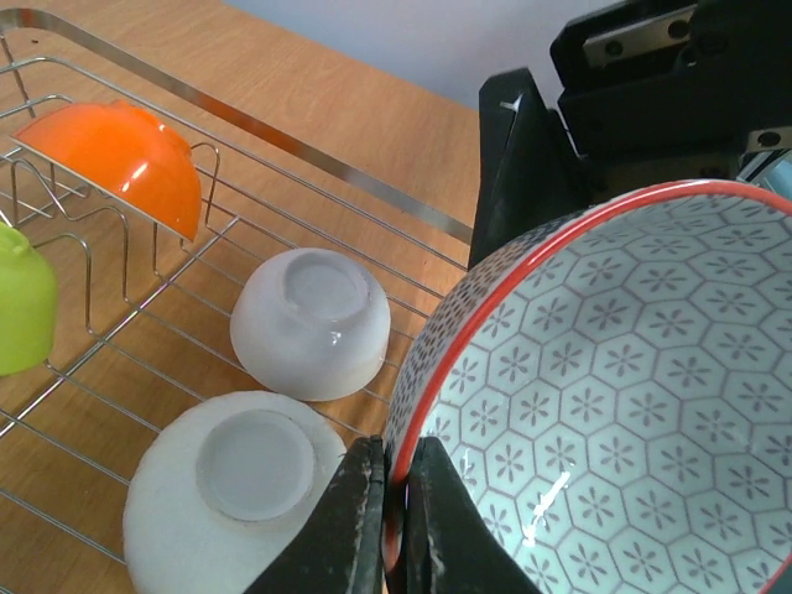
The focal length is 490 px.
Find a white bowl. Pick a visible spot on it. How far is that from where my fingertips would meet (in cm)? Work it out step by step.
Where the fingertips would meet: pixel (395, 465), depth ≈ 9.5 cm
White bowl: pixel (312, 312), depth ≈ 30.0 cm
Ahead = object depth - fingertip depth = 30.0 - 9.5 = 20.5 cm
Right of the fingertips ≈ -5.0 cm
Down from the fingertips ≈ -2.2 cm
Total distance = √(ahead² + right² + down²) = √(20.5² + (-5.0)² + (-2.2)²) = 21.2 cm
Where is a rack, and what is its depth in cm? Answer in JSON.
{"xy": [144, 352], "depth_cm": 33.0}
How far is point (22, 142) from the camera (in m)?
0.270
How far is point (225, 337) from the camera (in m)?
0.355
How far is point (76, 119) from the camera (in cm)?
28.4
